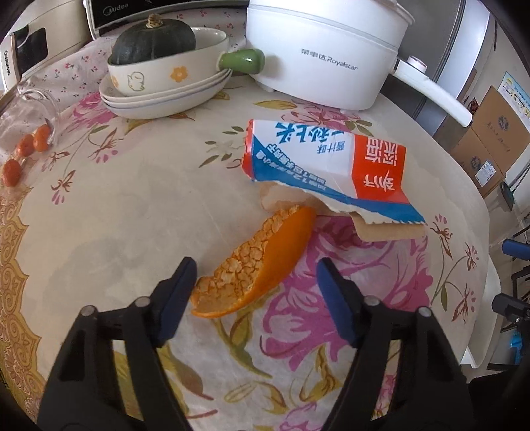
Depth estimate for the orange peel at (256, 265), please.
Approximately 10.6 centimeters.
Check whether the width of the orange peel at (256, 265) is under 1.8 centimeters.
No
